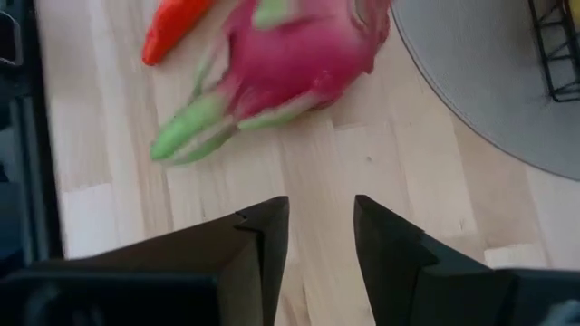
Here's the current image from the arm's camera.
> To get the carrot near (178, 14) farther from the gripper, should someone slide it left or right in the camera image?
left
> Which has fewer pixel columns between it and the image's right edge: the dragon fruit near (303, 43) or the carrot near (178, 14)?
the dragon fruit
